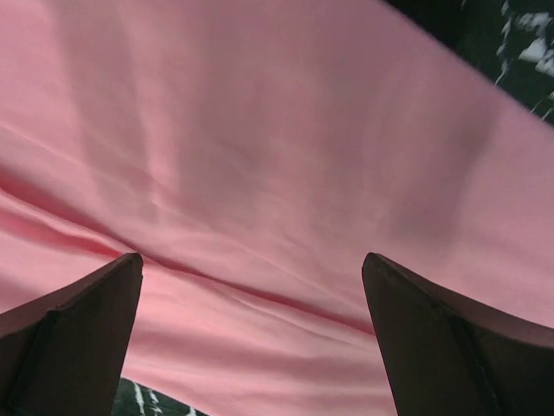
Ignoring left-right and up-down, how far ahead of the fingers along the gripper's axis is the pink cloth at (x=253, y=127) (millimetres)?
Still 34 mm.
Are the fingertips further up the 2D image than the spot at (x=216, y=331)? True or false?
True.
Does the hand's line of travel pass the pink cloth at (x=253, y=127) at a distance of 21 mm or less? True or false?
false
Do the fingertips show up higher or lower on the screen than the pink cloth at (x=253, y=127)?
The fingertips are lower in the picture.
